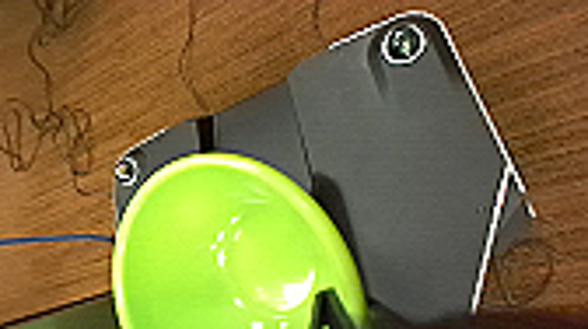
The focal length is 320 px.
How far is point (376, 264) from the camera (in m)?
0.392
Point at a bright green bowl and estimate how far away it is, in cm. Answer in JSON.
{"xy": [229, 246], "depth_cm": 16.1}
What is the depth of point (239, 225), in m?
0.159
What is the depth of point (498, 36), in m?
0.538
